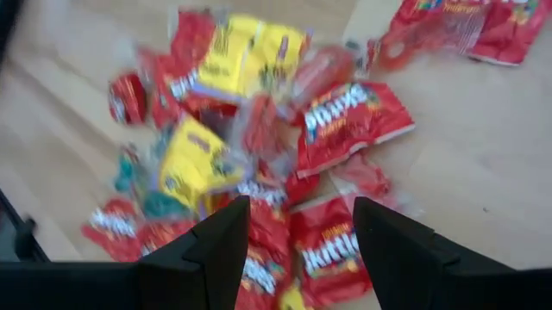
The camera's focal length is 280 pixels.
Q: If a divider is placed between the red packet at (x=357, y=116) and the yellow packet at (x=200, y=170), on which side of it in the image does the red packet at (x=357, y=116) end up, right or left?
[A] right
[B] left
A: A
Q: If the red packet at (x=357, y=116) were shoved straight away from the yellow packet at (x=200, y=170), which way would it slide in the camera's view, right or left?
[A] right
[B] left
A: A
Q: Using screen coordinates where y increases downward, is the dy needed to move a cursor from the yellow packet at (x=200, y=170) to the red packet at (x=357, y=116) negative or positive?
[A] positive
[B] negative
A: B
Q: In pixel coordinates with the origin at the top-left and y increasing downward, which has the smaller y value: the yellow packet at (x=200, y=170) or the red packet at (x=357, y=116)?
[A] the red packet
[B] the yellow packet
A: A
